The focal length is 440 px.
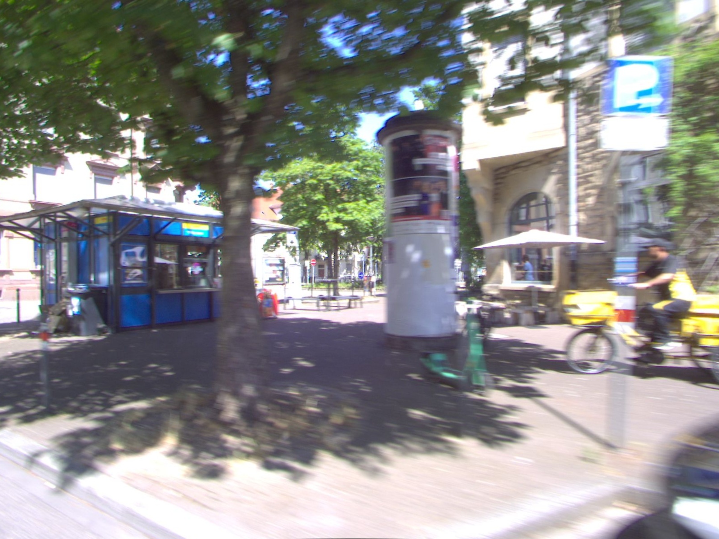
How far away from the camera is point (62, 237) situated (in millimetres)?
10519

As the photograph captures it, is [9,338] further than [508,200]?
No

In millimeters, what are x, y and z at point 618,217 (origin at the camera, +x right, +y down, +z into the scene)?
(5770, -1123, 9987)

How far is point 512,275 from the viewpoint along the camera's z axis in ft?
43.3

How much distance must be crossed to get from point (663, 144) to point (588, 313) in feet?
8.66

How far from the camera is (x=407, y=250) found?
785cm

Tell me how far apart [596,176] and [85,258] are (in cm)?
1239

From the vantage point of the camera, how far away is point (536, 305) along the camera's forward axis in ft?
39.3

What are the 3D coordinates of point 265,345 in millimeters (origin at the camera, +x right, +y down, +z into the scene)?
(-932, 726, 4360)

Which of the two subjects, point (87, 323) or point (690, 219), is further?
point (87, 323)

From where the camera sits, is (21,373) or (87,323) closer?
(21,373)

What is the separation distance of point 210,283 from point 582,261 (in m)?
9.60

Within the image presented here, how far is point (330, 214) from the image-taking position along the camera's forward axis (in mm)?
18500

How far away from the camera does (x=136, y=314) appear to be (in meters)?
10.3

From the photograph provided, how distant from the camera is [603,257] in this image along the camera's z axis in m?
10.2

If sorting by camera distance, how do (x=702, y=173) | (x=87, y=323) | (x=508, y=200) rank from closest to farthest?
(x=702, y=173) → (x=87, y=323) → (x=508, y=200)

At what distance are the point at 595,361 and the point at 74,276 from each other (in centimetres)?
1122

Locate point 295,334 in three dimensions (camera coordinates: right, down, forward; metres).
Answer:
(-1.44, 1.43, 9.97)

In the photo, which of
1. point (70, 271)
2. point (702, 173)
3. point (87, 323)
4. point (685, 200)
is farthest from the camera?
point (70, 271)

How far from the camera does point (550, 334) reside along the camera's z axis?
9.35 metres

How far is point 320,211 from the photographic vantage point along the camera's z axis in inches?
730

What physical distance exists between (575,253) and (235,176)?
30.4 feet

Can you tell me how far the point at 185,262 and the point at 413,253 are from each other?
658cm
